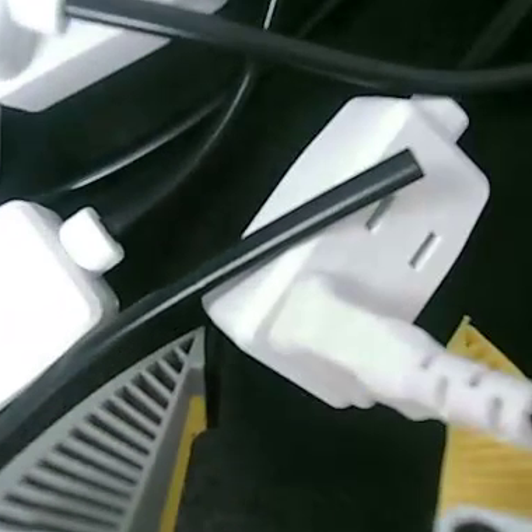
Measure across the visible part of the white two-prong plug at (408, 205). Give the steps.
Actual size ≈ 5.4 cm
Endpoints: (368, 404), (430, 98)
Apparent size = √((430 - 368)² + (404 - 98)²) = 312 px
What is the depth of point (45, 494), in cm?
8.0
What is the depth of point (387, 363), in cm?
9.1
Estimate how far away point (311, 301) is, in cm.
9.9
